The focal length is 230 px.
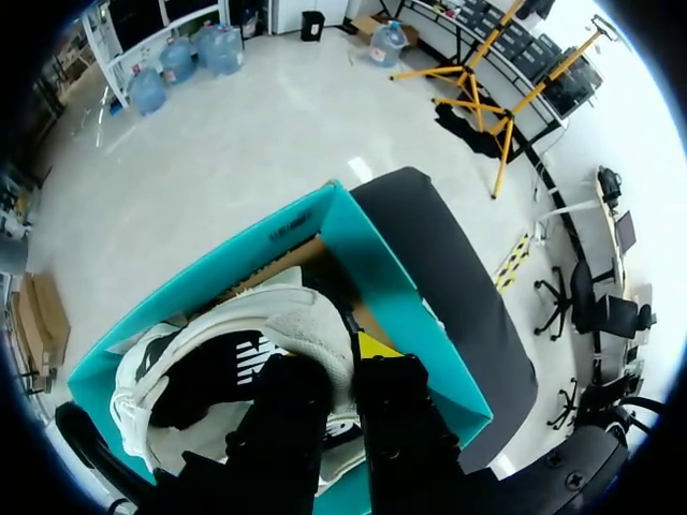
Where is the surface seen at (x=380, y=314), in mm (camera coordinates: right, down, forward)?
(44, 78, 277)

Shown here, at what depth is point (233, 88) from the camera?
48.71 inches

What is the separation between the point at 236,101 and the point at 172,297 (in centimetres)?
166.5

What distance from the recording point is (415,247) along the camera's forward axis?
34.7 cm

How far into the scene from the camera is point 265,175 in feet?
3.75

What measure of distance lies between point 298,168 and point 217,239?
58.2 cm

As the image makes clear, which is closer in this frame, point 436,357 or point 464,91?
point 436,357

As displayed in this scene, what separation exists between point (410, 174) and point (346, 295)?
239 mm

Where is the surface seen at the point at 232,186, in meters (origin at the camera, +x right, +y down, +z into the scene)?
(-0.615, -0.364, 1.094)

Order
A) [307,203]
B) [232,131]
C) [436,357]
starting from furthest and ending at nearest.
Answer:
[232,131], [436,357], [307,203]

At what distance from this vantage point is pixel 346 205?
182 millimetres

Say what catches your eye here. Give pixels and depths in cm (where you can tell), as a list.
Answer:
- shoe [291, 328]
- shoebox [391, 273]: 18.3 cm

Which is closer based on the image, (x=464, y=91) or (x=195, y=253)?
(x=195, y=253)

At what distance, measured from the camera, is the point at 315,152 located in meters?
1.23

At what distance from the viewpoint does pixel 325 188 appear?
17.0 centimetres

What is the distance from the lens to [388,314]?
25.1 centimetres

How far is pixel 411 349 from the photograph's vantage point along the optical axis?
247 millimetres

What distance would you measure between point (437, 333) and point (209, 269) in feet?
0.64
